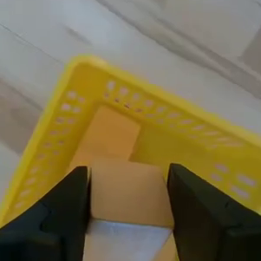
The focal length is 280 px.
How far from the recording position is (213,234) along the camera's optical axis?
66mm

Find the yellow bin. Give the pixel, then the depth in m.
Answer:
(41, 138), 0.125 m

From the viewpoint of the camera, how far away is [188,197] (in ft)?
0.266

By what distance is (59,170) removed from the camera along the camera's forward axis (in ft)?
0.542

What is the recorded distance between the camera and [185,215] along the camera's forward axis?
80mm

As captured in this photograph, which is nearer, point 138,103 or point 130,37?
point 138,103

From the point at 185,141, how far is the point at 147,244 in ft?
0.338

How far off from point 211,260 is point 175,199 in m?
0.024

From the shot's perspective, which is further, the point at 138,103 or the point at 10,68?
the point at 10,68

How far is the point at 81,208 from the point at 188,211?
0.096ft

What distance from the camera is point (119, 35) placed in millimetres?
179

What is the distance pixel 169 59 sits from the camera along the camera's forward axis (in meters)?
0.183

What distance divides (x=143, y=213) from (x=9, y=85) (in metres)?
0.132

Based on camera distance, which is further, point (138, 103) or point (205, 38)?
point (205, 38)

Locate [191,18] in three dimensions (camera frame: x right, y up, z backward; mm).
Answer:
(38, 71, -183)

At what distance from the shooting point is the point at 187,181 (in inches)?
3.54

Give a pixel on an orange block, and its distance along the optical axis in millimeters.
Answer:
(126,200), 92 millimeters

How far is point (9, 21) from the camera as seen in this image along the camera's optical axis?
0.566 feet

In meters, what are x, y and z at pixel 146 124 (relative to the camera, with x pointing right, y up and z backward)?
(0.009, 0.004, -0.181)
